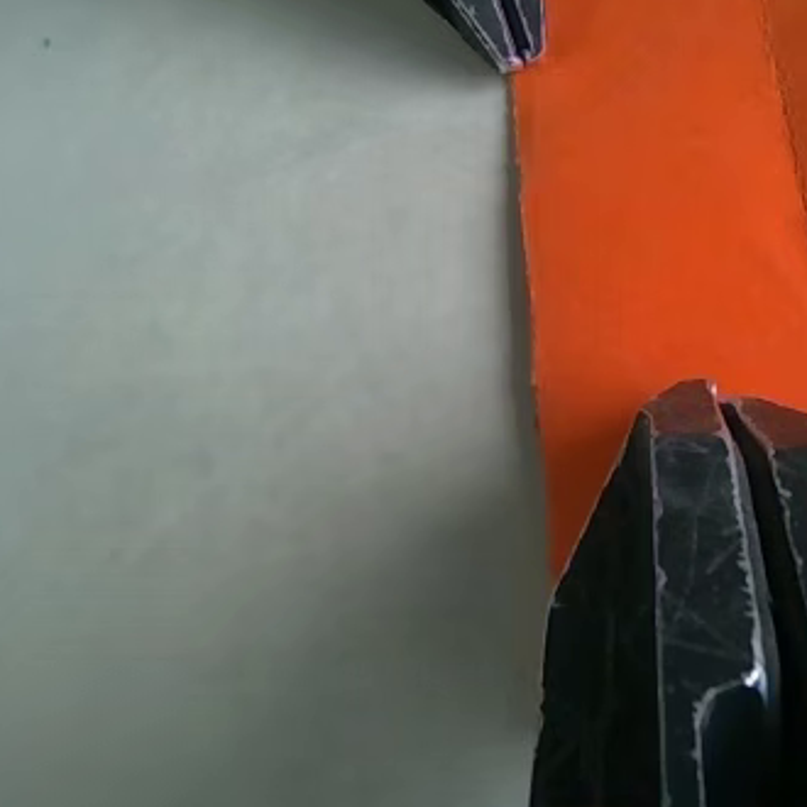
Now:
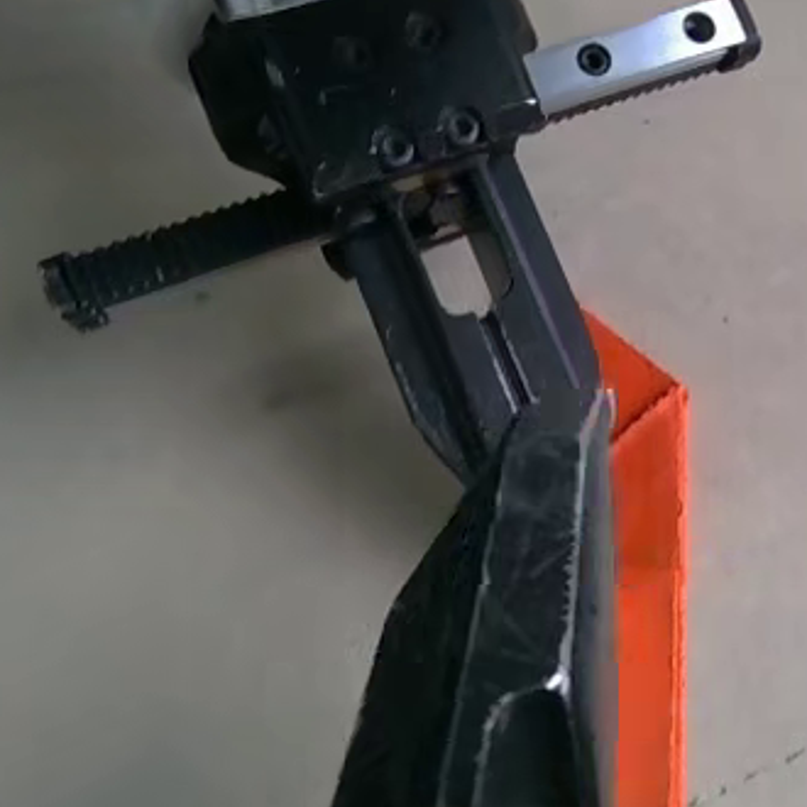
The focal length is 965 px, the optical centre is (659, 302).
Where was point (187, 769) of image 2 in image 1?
[188, 396]
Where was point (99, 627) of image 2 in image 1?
[57, 245]
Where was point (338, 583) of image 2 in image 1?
[354, 186]
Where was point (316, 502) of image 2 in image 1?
[316, 96]
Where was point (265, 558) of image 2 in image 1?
[258, 161]
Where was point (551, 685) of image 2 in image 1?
on the gripper
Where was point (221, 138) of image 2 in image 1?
out of view
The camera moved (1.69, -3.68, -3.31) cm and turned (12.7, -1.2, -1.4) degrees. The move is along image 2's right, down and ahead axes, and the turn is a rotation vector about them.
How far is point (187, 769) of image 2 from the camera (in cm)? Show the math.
Match in image 1: (188, 396)
Lens distortion: too large to triangulate
Depth ≈ 15.0 cm
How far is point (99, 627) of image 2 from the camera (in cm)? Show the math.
Match in image 1: (57, 245)
Lens distortion: too large to triangulate
Depth ≈ 16.4 cm
